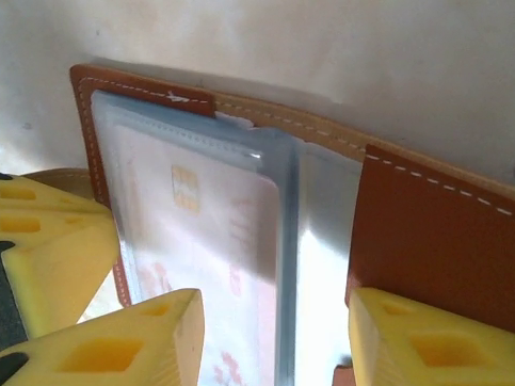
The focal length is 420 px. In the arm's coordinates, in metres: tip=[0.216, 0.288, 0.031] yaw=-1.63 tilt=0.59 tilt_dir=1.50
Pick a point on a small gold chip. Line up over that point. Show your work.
Small gold chip: at (184, 188)
Where the gripper would land: (316, 261)
Error right in the picture ~ -0.034 m
Error up in the picture ~ 0.016 m
Picture right, in the arm's axes = (cos(yaw), sin(yaw)) = (cos(-1.63), sin(-1.63)) = (-0.059, -0.998)
Picture up, in the arm's axes = (-sin(yaw), cos(yaw)) = (0.998, -0.059)
Move = error right * picture right + error up * picture up = -0.034 * (-0.059, -0.998) + 0.016 * (0.998, -0.059) = (0.018, 0.033) m
New position = tip + move = (0.216, 0.288) + (0.018, 0.033) = (0.234, 0.321) m
Length of the move = sqrt(0.018**2 + 0.033**2) = 0.038 m
Lined up already (within 0.02 m)? 0.038 >= 0.02, so no
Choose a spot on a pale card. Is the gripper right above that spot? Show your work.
Pale card: at (189, 220)
Where the gripper would land: (316, 261)
Error right in the picture ~ -0.033 m
Error up in the picture ~ 0.006 m
Picture right, in the arm's axes = (cos(yaw), sin(yaw)) = (cos(-1.63), sin(-1.63)) = (-0.059, -0.998)
Picture up, in the arm's axes = (-sin(yaw), cos(yaw)) = (0.998, -0.059)
Move = error right * picture right + error up * picture up = -0.033 * (-0.059, -0.998) + 0.006 * (0.998, -0.059) = (0.008, 0.033) m
New position = tip + move = (0.216, 0.288) + (0.008, 0.033) = (0.224, 0.321) m
Length of the move = sqrt(0.008**2 + 0.033**2) = 0.034 m
Lined up (within 0.02 m)? 0.034 >= 0.02, so no
